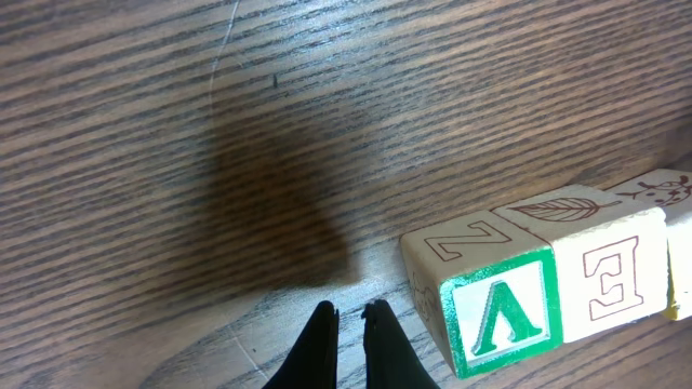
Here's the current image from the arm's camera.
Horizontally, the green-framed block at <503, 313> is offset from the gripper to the right.
